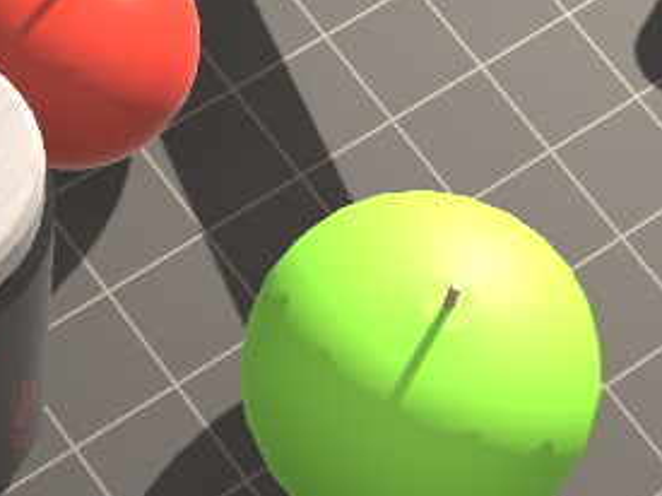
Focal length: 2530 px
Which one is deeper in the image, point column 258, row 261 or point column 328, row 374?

point column 258, row 261

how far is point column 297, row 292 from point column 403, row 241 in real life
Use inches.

1.0

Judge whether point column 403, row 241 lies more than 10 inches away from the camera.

yep

